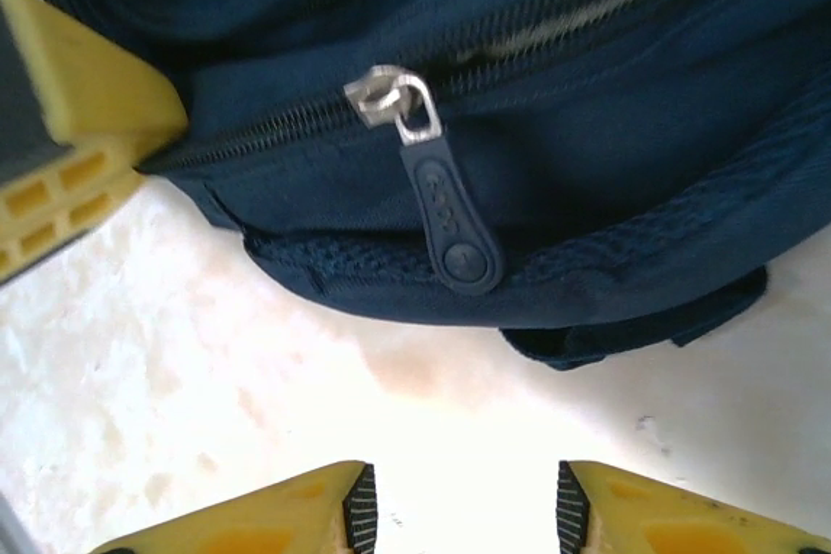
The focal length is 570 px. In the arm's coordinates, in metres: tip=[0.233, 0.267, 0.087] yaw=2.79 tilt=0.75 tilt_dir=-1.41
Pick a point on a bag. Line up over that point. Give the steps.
Bag: at (609, 94)
Spot straight below the gripper: (579, 444)
Error right in the picture: about 0.024 m
Error up in the picture: about 0.072 m
Picture right, in the arm's axes = (cos(yaw), sin(yaw)) = (cos(2.79), sin(2.79)) = (-0.939, 0.344)
Picture up, in the arm's axes = (-sin(yaw), cos(yaw)) = (-0.344, -0.939)
Move = error right * picture right + error up * picture up = 0.024 * (-0.939, 0.344) + 0.072 * (-0.344, -0.939) = (-0.047, -0.059) m
Goal = tip + move = (0.233, 0.267) + (-0.047, -0.059) = (0.186, 0.208) m
Length of the move = sqrt((-0.047)^2 + (-0.059)^2) = 0.075 m
Lined up before moving (within 0.02 m)? 0.075 >= 0.02, so no
